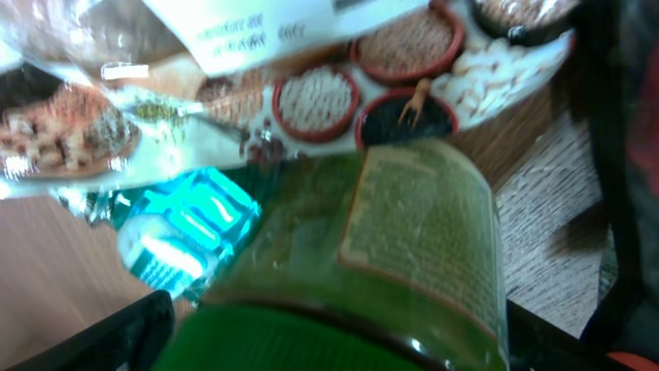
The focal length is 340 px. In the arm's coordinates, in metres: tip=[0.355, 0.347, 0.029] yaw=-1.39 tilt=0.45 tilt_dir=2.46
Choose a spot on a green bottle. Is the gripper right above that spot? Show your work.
Green bottle: pixel (413, 237)
Going straight down, the gripper lands at: (361, 218)
Error right in the image ≈ 0.019 m
Error up in the image ≈ 0.038 m, ignoring height (the point only appears below the landing spot because of the viewpoint)
Image right, in the arm's axes = (cos(yaw), sin(yaw)) = (cos(-1.39), sin(-1.39)) = (0.180, -0.984)
Image up, in the arm's axes = (-sin(yaw), cos(yaw)) = (0.984, 0.180)
Move = error right × image right + error up × image up = 0.019 × (0.180, -0.984) + 0.038 × (0.984, 0.180) = (0.041, -0.012) m
New position = tip + move = (0.355, 0.347) + (0.041, -0.012) = (0.396, 0.335) m
Length of the move = √(0.041² + (-0.012)²) = 0.043 m
Lined up (within 0.02 m)? 0.043 ≥ 0.02, so no
